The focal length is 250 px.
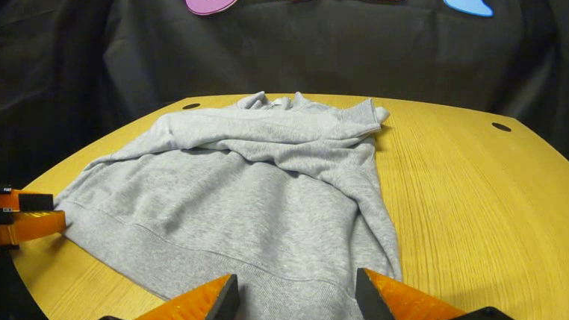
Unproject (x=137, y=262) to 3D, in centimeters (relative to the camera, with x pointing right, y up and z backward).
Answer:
(-13.3, -10.0, -16.5)

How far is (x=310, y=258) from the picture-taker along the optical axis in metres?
0.166

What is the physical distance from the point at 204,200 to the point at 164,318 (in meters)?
0.177

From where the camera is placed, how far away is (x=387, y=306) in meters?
0.088

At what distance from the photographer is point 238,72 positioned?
0.747 meters

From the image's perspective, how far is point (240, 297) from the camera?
13.7cm

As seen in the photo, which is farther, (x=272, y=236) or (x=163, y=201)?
(x=163, y=201)

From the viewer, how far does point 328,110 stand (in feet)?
1.565

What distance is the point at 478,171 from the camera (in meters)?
0.256

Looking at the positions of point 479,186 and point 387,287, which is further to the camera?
point 479,186

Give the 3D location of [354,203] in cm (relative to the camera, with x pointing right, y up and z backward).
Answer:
(6.6, -4.6, -21.8)

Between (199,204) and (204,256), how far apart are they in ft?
0.266

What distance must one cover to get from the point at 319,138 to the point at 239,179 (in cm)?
12.7

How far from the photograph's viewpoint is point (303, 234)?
194mm

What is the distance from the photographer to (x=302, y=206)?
0.754ft

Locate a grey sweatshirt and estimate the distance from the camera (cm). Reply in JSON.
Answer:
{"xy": [249, 206], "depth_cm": 22.7}

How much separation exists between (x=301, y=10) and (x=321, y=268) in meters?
0.722

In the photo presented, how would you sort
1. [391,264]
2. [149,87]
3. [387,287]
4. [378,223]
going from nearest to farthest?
[387,287] → [391,264] → [378,223] → [149,87]

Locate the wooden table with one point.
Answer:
(502, 213)
